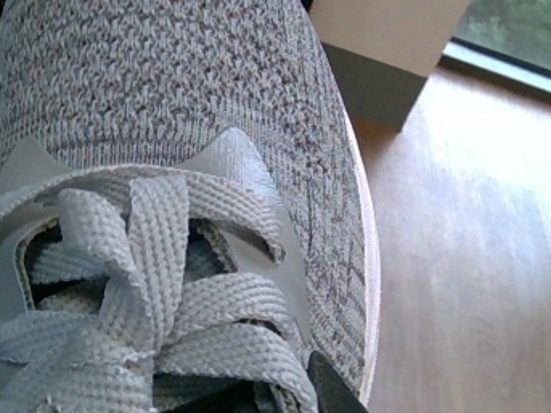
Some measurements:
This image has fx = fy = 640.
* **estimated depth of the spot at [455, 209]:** 115.3 cm
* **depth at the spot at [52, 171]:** 10.6 cm
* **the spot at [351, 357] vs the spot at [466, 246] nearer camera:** the spot at [351, 357]
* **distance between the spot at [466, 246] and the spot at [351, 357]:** 101.0 cm
